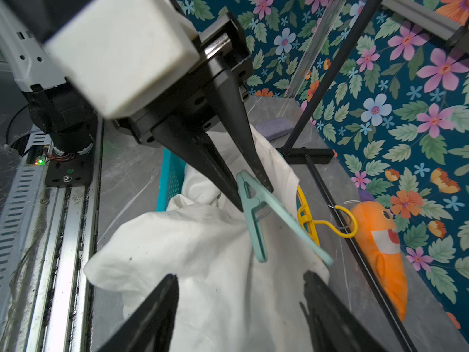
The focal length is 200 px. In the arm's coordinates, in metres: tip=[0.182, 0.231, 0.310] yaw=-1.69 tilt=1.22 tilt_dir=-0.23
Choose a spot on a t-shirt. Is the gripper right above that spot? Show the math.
T-shirt: pixel (189, 259)
Where the gripper would land: (193, 326)
Offset right in the image ≈ -0.016 m
Offset up in the image ≈ 0.053 m
Image right, in the arm's axes = (cos(yaw), sin(yaw)) = (cos(-1.69), sin(-1.69)) = (-0.119, -0.993)
Image up, in the arm's axes = (-sin(yaw), cos(yaw)) = (0.993, -0.119)
Move = offset right × image right + offset up × image up = -0.016 × (-0.119, -0.993) + 0.053 × (0.993, -0.119) = (0.055, 0.010) m
New position = tip + move = (0.182, 0.231) + (0.055, 0.010) = (0.237, 0.241) m
Length of the move = √(0.055² + 0.010²) = 0.056 m
Lined up (within 0.02 m)? 0.056 ≥ 0.02, so no
